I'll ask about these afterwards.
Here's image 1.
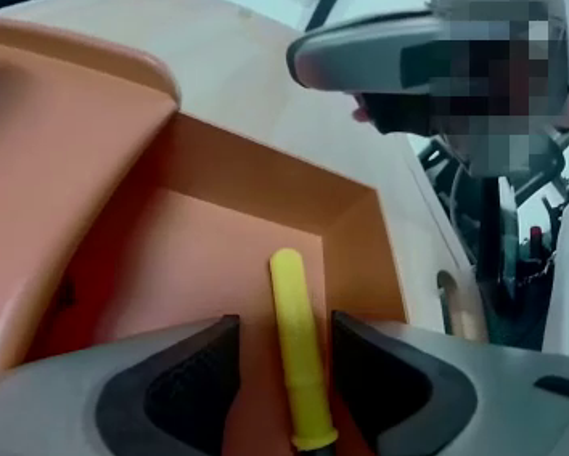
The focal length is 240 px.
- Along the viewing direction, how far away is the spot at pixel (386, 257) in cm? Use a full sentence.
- The depth of the spot at pixel (386, 257) is 11.4 cm.
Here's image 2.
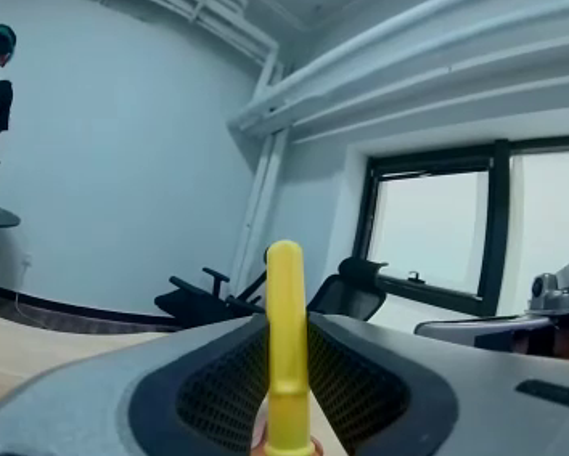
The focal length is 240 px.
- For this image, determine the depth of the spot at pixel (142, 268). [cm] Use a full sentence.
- From the viewpoint of this photo, the spot at pixel (142, 268) is 183.2 cm away.
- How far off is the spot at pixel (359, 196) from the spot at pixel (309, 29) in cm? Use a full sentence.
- The actual distance between the spot at pixel (309, 29) and the spot at pixel (359, 196) is close to 171.1 cm.
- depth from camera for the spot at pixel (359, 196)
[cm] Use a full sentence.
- Relative to the camera, the spot at pixel (359, 196) sits at a depth of 170.0 cm.
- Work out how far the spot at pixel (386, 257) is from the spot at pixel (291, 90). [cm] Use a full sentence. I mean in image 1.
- The real-world distance between the spot at pixel (386, 257) and the spot at pixel (291, 90) is approximately 27.1 cm.
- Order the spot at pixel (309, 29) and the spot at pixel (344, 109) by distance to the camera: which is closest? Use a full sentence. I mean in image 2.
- Of the two, the spot at pixel (309, 29) and the spot at pixel (344, 109), the one nearest the camera is the spot at pixel (344, 109).
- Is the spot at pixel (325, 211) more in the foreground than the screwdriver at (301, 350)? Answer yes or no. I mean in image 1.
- No
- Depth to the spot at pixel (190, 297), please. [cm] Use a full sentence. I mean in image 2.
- The depth of the spot at pixel (190, 297) is 140.9 cm.
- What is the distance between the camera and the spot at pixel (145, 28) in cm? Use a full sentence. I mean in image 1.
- The photo places the spot at pixel (145, 28) at a depth of 23.8 cm.
